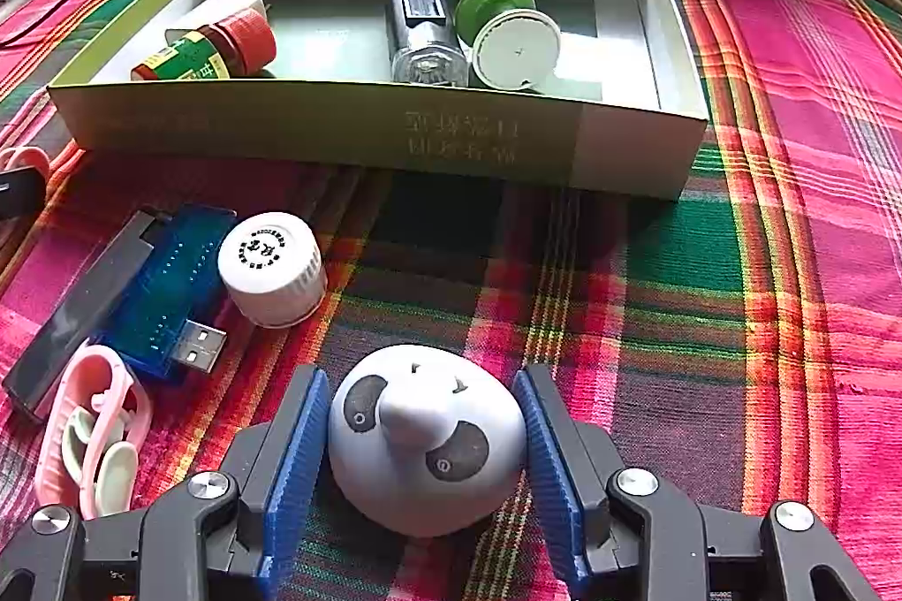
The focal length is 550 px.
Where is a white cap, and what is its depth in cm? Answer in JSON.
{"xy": [269, 259], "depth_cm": 13.6}
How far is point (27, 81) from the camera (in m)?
0.268
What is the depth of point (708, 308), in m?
0.136
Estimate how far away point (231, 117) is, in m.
0.174
